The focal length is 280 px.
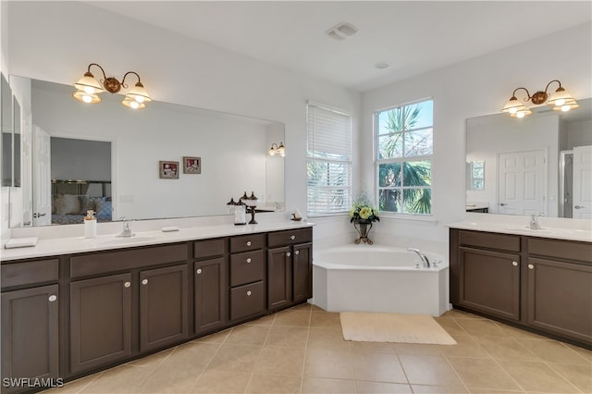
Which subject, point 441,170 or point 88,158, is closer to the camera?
point 88,158

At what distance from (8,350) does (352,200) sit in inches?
154

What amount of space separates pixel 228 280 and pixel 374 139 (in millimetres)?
3116

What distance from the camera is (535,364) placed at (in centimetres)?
213

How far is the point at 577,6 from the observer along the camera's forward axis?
2436mm

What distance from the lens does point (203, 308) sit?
247cm

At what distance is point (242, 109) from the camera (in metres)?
3.26

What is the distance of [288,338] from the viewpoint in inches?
99.2

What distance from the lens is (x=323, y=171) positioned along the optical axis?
4121 mm

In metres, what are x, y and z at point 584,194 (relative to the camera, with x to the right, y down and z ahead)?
(2.72, -0.02, 2.69)

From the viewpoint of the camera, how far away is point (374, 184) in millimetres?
4480

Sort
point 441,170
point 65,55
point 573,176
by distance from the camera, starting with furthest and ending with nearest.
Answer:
point 441,170 → point 573,176 → point 65,55

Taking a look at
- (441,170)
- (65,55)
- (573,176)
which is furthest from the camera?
(441,170)

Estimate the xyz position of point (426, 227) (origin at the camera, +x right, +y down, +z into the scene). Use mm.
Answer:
(1767, 406, 3836)

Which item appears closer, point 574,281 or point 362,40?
point 574,281

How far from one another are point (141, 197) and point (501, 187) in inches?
148

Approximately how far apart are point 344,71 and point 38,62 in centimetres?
309

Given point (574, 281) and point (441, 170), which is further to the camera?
point (441, 170)

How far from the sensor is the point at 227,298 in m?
2.63

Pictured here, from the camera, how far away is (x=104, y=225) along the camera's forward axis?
95.7 inches

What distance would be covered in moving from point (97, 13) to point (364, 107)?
352 centimetres

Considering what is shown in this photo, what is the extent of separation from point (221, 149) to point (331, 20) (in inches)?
65.4

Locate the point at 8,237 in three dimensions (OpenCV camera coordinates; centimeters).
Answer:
(-206, 29, 204)
